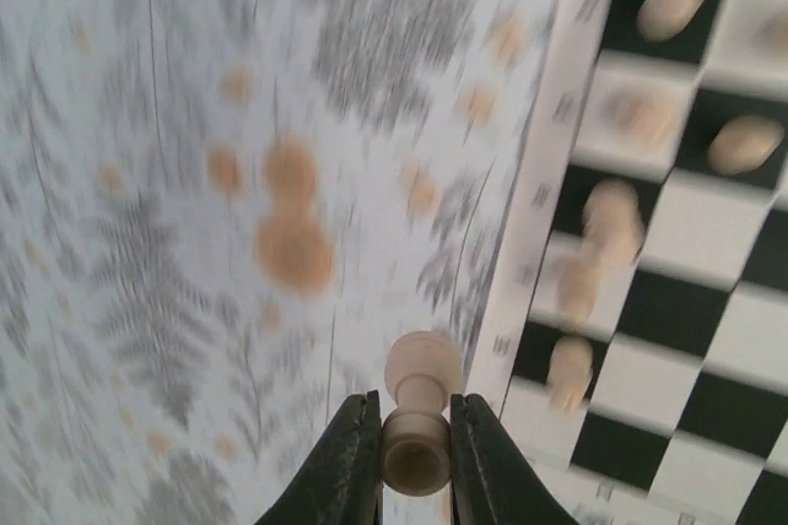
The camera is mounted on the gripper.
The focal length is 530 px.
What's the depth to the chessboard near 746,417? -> 22.2 centimetres.
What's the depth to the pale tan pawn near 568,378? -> 21.7 centimetres.
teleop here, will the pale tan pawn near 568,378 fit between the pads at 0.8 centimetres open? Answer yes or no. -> No.
